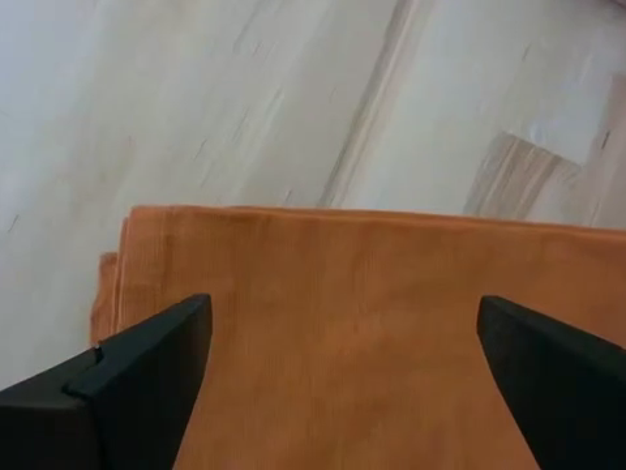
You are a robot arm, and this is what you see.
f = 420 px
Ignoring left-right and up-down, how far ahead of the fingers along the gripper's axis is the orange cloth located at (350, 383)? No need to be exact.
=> Roughly 0.03 metres.
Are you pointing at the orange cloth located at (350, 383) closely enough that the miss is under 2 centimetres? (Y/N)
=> N.
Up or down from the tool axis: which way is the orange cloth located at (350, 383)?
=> Down.
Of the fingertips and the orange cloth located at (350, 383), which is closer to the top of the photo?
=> The fingertips.
